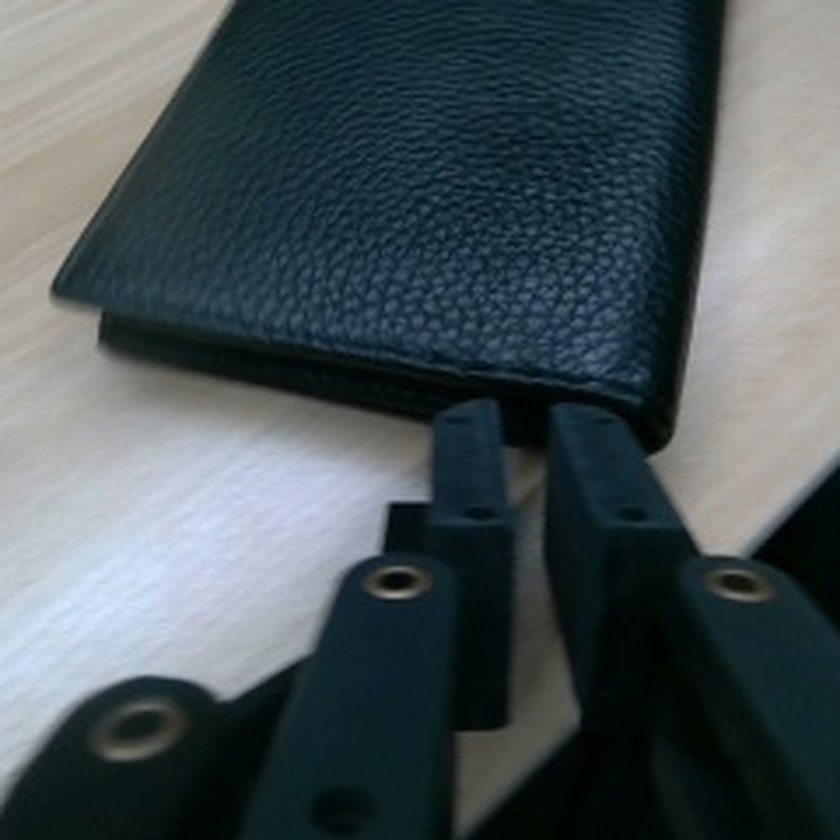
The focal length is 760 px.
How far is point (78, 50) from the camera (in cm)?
17.4
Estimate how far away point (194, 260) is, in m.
0.124
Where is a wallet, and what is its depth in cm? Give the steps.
Pixel: (393, 232)
Opposite edges: (123, 177), (698, 227)
Size in pixels = sqrt((698 - 123)^2 + (227 - 177)^2) = 577 px
Real size: about 10.1 cm
Depth = focal length * real size / size in pixels = 760 * 10.1 / 577 = 13.3 cm
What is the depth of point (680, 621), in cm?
6.9
